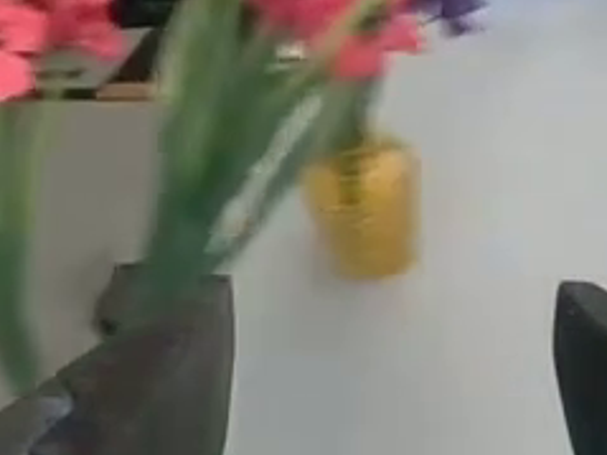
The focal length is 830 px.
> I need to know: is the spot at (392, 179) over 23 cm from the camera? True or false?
True.
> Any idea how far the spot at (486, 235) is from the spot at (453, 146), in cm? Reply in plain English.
The spot at (453, 146) lies at a distance from the spot at (486, 235) of about 10.7 cm.
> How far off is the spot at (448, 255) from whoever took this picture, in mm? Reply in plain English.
The camera sees the spot at (448, 255) at a depth of 558 mm.
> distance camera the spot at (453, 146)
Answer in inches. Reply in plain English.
The z-distance from the camera to the spot at (453, 146) is 25.4 in.
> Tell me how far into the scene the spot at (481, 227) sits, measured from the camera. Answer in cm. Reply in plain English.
From where the picture was taken, the spot at (481, 227) is about 57.1 cm away.
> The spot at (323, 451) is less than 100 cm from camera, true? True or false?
True.
